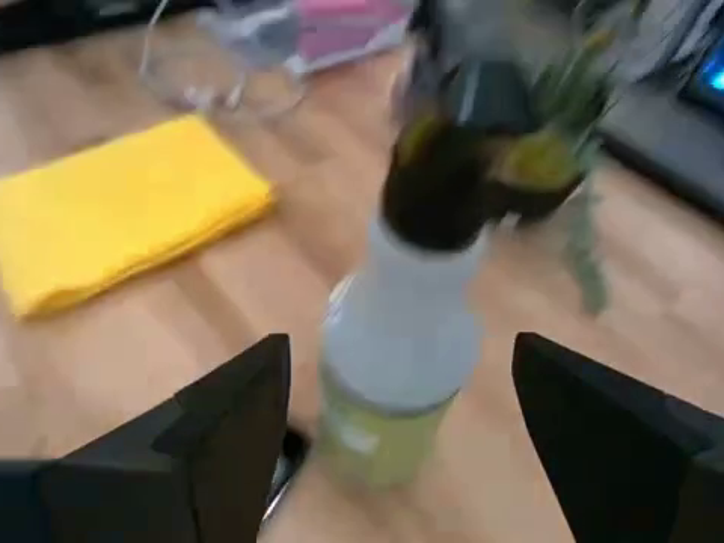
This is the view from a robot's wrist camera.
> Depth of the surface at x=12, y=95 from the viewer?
499mm.
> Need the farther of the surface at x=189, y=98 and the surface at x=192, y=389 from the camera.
The surface at x=189, y=98.
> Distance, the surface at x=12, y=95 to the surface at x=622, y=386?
613mm.
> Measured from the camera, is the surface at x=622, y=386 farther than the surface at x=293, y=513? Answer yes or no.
No.
